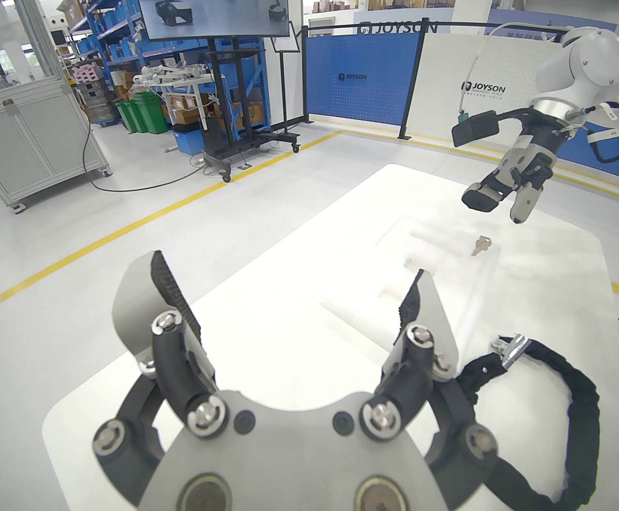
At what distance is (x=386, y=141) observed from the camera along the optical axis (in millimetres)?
2876

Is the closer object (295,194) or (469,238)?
(469,238)

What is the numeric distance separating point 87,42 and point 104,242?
4.227 metres

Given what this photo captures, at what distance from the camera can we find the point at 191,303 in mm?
1142

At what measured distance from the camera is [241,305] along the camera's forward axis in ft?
1.217

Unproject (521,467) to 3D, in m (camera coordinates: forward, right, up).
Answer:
(0.217, 0.244, -0.225)

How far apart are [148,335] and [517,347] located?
40.6 centimetres

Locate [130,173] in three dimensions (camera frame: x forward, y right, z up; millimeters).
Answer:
(2384, -1755, 908)

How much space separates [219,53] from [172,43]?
5.629 feet

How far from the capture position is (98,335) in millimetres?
1019

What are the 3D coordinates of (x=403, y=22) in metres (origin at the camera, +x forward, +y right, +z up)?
(2.256, 1.139, 2.510)

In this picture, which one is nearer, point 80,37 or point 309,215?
point 309,215

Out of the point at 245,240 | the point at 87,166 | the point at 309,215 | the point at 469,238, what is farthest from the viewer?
the point at 87,166

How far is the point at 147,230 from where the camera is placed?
5.276 feet

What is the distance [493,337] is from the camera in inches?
13.09

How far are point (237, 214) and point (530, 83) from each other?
2937mm

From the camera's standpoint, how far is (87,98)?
3774 mm

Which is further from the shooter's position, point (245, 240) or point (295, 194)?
point (295, 194)

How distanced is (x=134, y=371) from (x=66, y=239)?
1.947 meters

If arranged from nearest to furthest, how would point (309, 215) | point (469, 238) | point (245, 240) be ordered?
1. point (469, 238)
2. point (245, 240)
3. point (309, 215)

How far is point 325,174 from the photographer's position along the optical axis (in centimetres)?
218.8

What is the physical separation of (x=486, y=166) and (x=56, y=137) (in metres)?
4.128

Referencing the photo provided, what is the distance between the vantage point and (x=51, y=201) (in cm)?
201.9
